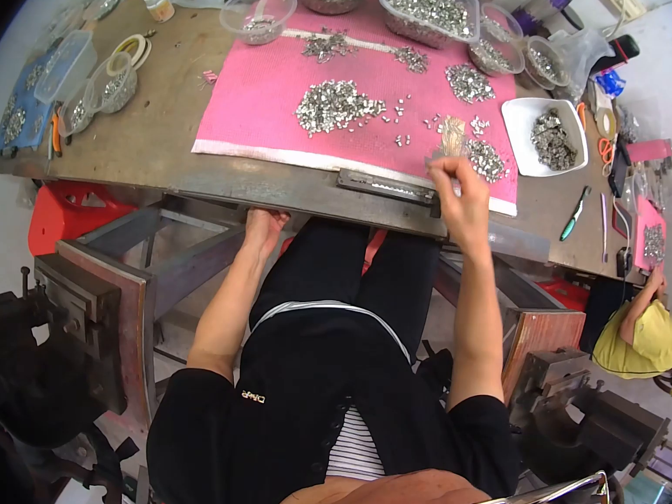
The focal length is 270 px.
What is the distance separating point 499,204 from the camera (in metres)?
0.382

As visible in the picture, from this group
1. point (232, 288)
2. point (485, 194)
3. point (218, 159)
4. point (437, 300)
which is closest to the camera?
point (485, 194)

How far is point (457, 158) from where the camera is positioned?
0.940 feet

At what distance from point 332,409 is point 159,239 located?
1.060 metres

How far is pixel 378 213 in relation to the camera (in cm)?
37.9

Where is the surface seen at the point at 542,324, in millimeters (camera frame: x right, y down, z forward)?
(473, 174, 469)

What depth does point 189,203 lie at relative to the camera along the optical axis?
953 millimetres

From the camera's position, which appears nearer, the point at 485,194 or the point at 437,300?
the point at 485,194

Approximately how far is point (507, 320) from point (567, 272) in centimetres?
118.6

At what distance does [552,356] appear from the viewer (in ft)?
1.371

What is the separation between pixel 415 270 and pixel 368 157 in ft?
0.850

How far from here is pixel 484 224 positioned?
291mm

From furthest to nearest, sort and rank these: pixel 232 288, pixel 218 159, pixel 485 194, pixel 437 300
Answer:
1. pixel 437 300
2. pixel 232 288
3. pixel 218 159
4. pixel 485 194

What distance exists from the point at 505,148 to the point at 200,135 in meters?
0.492

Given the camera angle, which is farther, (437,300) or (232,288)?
(437,300)

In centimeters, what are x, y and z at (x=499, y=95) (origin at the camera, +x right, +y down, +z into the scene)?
(29.5, -28.9, 36.3)

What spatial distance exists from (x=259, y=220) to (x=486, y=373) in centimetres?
43.2

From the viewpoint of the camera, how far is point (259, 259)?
44.4cm

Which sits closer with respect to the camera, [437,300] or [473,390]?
[473,390]

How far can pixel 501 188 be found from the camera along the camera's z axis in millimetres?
378

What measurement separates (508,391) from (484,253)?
1.395 ft

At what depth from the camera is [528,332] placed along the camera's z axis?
46.4cm

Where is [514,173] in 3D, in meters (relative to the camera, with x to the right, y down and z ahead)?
(0.309, -0.138, 0.379)
